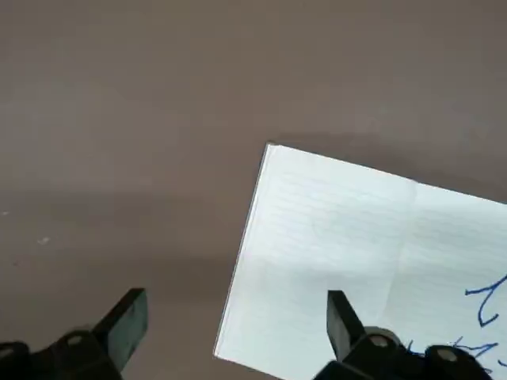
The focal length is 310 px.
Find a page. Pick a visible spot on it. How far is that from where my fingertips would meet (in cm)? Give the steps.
Where the fingertips would meet: pixel (238, 294), depth: about 15.6 cm
Page: pixel (328, 223), depth: about 27.8 cm
Forward = object depth - fingertip depth = 27.8 - 15.6 = 12.2 cm
Right of the fingertips: about 7.5 cm
Down from the fingertips: about -2.4 cm
Straight-line distance = sqrt(forward^2 + right^2 + down^2) = sqrt(12.2^2 + 7.5^2 + (-2.4)^2) = 14.5 cm
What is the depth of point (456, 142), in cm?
27.9
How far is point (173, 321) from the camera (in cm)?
29.7
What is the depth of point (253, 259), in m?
0.286
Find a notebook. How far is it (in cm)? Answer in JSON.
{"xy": [414, 251], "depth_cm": 27.8}
